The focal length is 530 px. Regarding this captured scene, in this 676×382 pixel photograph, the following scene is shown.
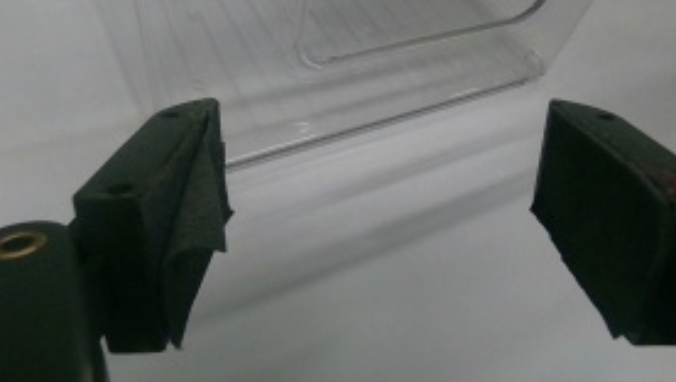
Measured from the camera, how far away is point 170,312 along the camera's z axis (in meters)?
0.08

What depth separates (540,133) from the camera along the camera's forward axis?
19.6 centimetres

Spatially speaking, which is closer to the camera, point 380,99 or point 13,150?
point 13,150

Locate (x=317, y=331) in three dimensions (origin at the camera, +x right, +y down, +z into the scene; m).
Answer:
(-0.005, 0.037, 0.141)

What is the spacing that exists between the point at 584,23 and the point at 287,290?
7.63 inches

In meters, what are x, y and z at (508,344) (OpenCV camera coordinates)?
(0.048, 0.043, 0.148)

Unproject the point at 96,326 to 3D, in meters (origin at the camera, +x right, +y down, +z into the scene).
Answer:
(-0.032, 0.018, 0.072)

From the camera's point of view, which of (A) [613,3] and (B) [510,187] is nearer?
(B) [510,187]

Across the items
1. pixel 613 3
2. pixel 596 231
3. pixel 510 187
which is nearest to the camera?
pixel 596 231

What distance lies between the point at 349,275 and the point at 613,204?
0.08 metres

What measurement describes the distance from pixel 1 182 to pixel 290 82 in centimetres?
9.2

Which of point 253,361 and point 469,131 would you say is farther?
point 469,131

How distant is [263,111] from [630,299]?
0.13 metres

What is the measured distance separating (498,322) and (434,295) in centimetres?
2.0

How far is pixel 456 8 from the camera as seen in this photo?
0.749 ft

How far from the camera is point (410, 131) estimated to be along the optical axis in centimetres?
18.5

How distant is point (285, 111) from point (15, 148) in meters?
0.08

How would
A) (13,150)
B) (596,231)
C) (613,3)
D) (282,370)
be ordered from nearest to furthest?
1. (596,231)
2. (282,370)
3. (13,150)
4. (613,3)

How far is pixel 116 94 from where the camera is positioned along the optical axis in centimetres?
17.2

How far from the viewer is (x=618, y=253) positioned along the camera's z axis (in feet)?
0.27

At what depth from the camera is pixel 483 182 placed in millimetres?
178

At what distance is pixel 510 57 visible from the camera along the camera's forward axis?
0.21 metres

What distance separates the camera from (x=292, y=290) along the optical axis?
5.74 inches
